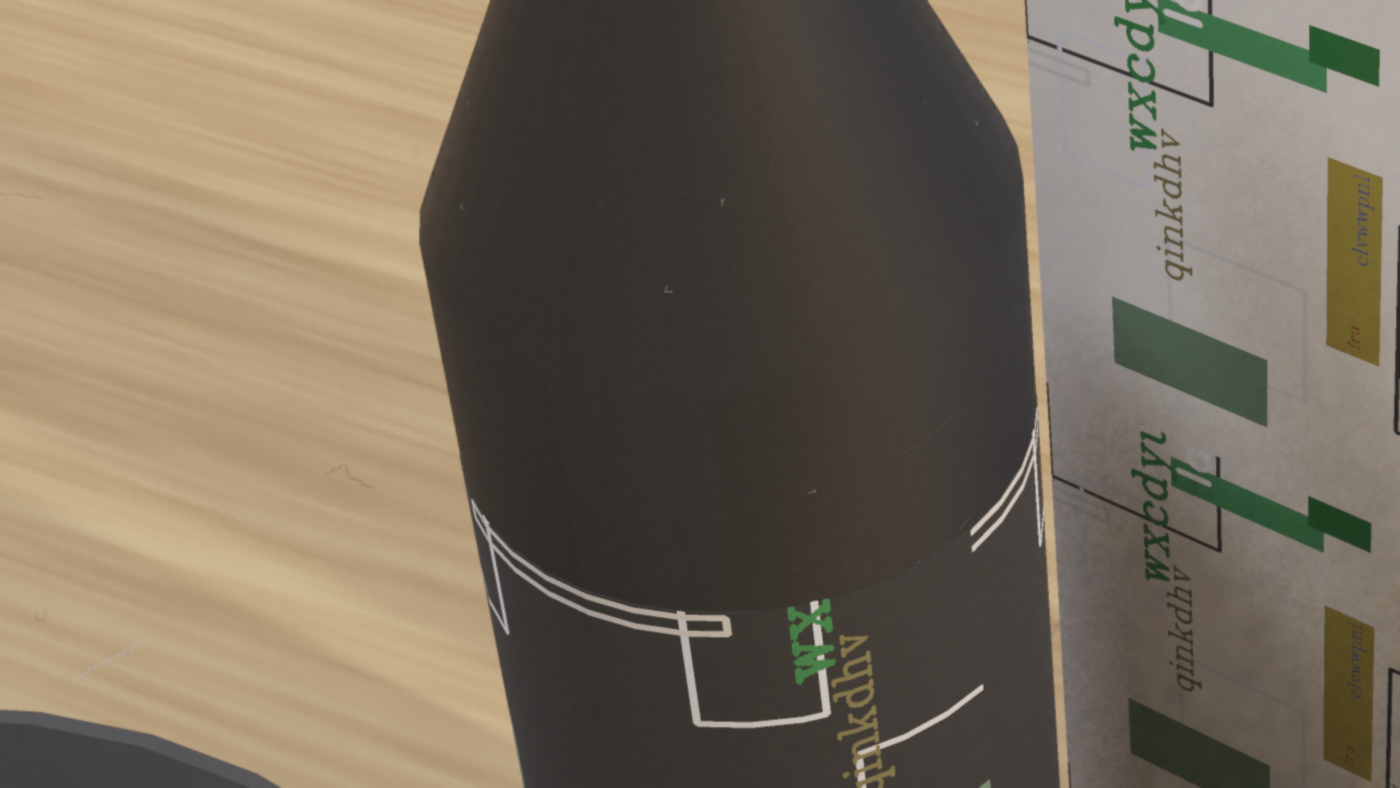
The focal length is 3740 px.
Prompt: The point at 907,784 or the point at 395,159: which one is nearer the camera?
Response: point at 907,784

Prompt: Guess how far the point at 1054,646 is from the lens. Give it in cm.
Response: 66.4

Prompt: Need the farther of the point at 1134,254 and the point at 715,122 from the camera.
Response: point at 1134,254

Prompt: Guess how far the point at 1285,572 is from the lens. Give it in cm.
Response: 52.7

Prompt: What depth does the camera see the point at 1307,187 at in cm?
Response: 48.0

